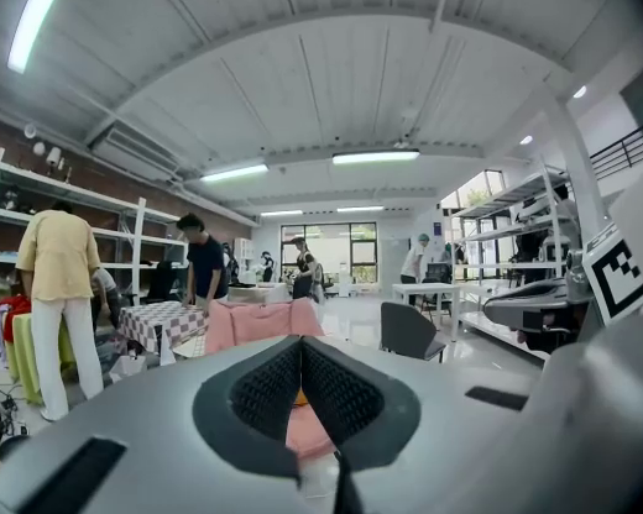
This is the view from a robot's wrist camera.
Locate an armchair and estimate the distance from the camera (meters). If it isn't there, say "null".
[259, 324], 1.02 meters

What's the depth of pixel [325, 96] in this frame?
That's 1.64 meters.

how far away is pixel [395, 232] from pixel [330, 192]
Somewhere around 2.32 meters.

